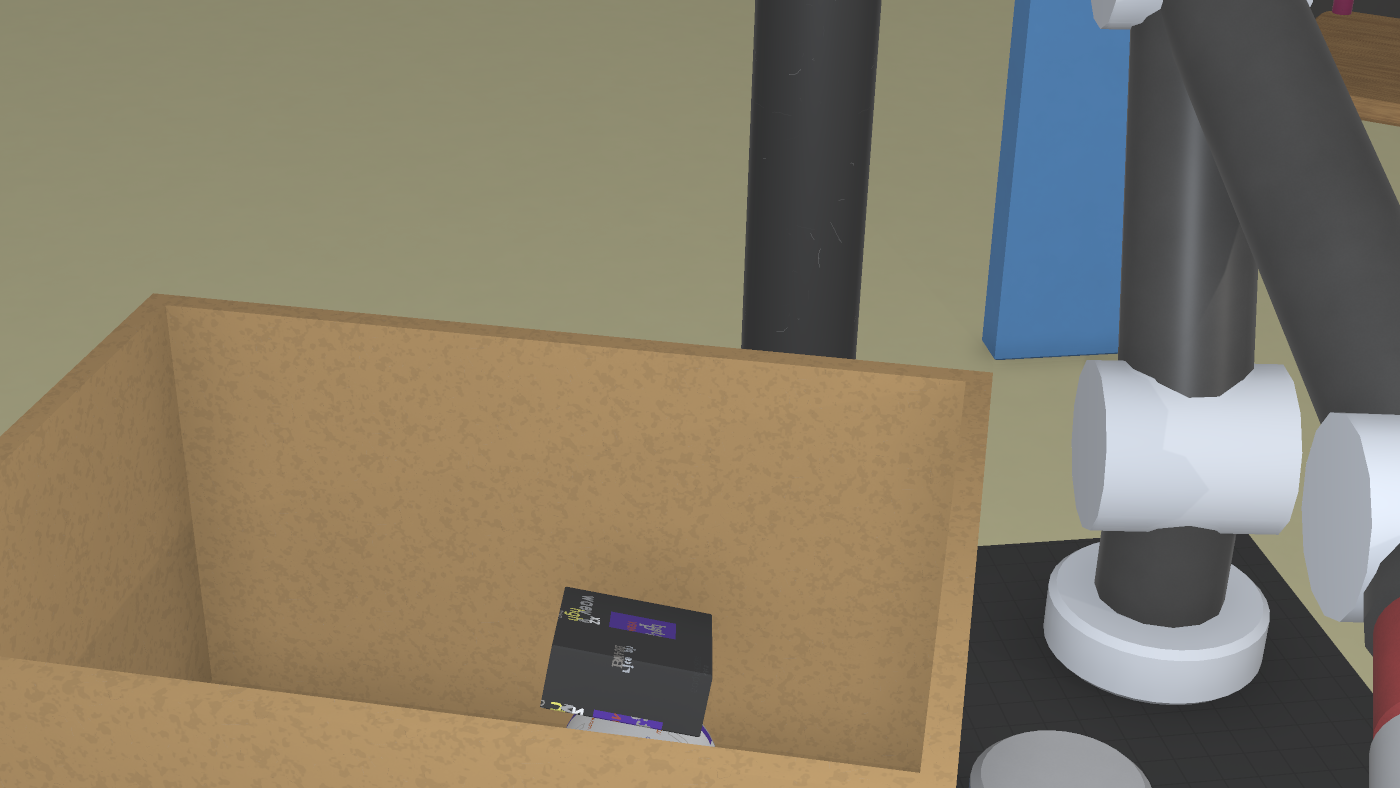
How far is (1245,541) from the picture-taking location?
44.74 inches

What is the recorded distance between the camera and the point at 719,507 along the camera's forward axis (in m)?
0.885

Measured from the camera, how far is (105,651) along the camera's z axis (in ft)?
2.827

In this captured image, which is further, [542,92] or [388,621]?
[542,92]

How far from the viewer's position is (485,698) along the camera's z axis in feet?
3.156

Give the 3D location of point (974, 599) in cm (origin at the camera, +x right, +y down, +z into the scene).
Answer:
(15.7, 11.8, 107.5)

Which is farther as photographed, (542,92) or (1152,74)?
(542,92)

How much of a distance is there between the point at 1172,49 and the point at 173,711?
1.927 ft

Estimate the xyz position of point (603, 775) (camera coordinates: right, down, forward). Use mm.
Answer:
(-31, 122, 599)

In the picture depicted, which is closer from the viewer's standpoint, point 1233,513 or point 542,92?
point 1233,513

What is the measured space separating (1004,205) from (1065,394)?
11.14 inches

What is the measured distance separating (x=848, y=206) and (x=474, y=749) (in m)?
0.368

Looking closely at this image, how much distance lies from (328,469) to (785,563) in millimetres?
227

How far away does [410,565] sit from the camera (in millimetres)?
932

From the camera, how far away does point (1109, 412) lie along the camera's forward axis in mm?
939

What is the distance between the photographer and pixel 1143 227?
95.4 cm

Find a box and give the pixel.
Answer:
(630, 662)

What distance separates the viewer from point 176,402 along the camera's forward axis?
2.991 feet
